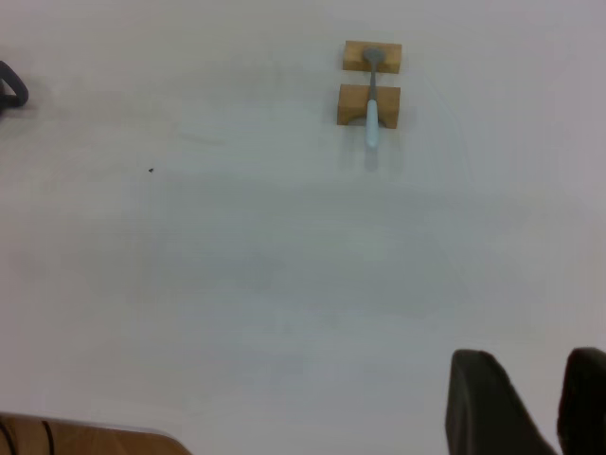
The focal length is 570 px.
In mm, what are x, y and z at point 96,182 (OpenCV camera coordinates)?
(-197, -49, 565)

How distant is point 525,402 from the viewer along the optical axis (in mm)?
450

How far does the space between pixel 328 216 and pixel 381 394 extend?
0.553 ft

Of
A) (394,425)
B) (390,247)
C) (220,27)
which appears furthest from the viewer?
(220,27)

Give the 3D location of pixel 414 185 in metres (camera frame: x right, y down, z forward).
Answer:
(0.111, -0.045, 0.551)

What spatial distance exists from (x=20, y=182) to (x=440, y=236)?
0.407 metres

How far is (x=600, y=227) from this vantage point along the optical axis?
1.717ft

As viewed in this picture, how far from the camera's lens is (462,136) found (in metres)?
0.578

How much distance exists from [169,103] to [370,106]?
8.46 inches

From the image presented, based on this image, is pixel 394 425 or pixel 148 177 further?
pixel 148 177

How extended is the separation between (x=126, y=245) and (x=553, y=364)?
37.8 centimetres

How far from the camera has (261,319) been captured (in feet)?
1.606

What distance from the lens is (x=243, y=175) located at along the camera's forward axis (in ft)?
1.848

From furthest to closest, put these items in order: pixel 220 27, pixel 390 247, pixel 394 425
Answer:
pixel 220 27, pixel 390 247, pixel 394 425

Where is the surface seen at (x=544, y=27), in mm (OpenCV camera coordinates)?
(275, -229, 648)

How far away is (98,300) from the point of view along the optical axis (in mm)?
504

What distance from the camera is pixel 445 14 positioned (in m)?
0.662

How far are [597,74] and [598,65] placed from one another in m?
0.012

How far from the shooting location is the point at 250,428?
447 mm

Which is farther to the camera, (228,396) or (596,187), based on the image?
(596,187)

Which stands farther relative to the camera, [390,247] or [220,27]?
[220,27]

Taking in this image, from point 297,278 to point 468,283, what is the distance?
0.147 metres

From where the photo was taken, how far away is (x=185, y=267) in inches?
20.33
